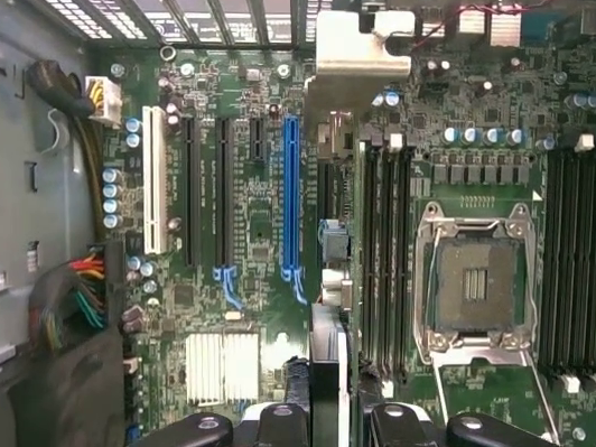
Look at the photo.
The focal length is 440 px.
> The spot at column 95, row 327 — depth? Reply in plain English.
Looking through the camera, the spot at column 95, row 327 is about 24.8 centimeters away.
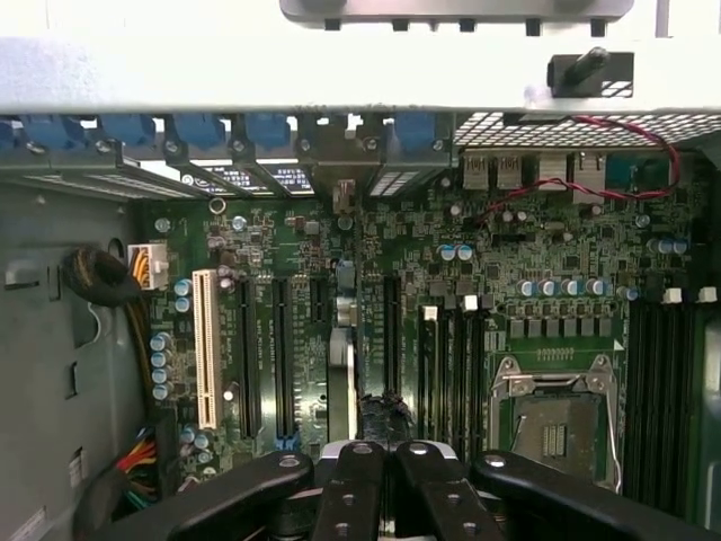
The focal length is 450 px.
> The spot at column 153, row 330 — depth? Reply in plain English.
Looking through the camera, the spot at column 153, row 330 is about 24.6 centimeters away.
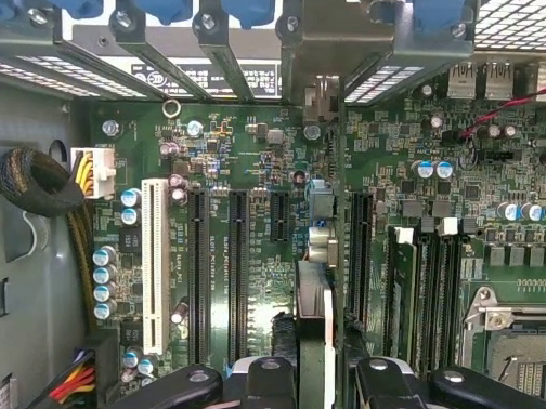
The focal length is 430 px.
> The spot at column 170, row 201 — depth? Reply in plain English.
Looking through the camera, the spot at column 170, row 201 is about 21.6 centimeters away.
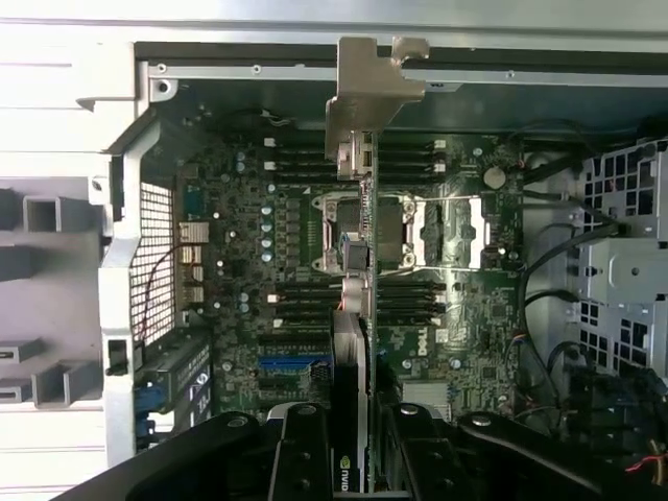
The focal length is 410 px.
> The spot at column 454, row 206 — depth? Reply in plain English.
Looking through the camera, the spot at column 454, row 206 is about 37.1 centimeters away.
